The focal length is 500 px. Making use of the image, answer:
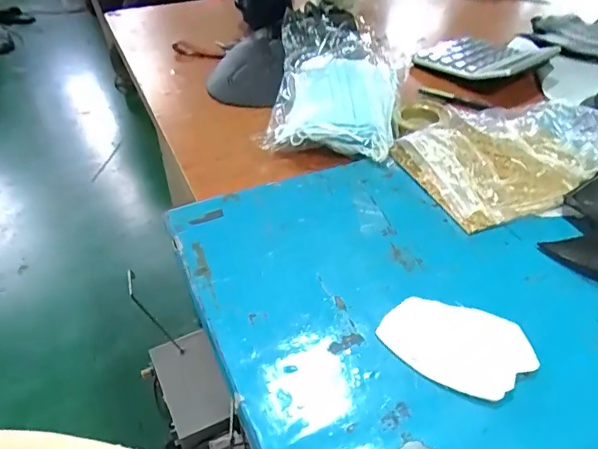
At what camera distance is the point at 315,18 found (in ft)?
2.533

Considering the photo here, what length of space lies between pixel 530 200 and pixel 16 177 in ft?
6.796

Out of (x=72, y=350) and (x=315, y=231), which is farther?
(x=72, y=350)

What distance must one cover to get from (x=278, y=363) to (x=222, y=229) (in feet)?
0.525

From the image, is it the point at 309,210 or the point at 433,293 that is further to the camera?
the point at 309,210

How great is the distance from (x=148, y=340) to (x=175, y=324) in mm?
82

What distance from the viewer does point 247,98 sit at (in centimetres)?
77.5

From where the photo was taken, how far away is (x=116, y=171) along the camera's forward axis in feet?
6.828

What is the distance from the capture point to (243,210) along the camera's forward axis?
0.496 m

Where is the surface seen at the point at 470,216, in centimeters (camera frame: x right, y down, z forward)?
(16.4, -0.7, 47.6)

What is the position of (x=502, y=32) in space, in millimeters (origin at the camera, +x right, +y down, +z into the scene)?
(466, -438, 1162)

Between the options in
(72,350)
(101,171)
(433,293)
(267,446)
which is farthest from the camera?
(101,171)

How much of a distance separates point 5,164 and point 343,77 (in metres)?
2.025

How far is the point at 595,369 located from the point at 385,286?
0.165 meters

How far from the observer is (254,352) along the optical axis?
0.371 meters

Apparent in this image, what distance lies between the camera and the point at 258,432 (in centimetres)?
32.2

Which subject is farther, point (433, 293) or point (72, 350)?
point (72, 350)

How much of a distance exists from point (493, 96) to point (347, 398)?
0.555m

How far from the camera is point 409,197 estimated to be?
0.515 metres

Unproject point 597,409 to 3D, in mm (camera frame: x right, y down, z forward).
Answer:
(204, 127, 336)

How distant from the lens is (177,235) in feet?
1.550

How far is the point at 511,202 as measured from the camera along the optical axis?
0.505m

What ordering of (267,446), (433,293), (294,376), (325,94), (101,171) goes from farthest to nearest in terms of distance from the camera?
(101,171) → (325,94) → (433,293) → (294,376) → (267,446)
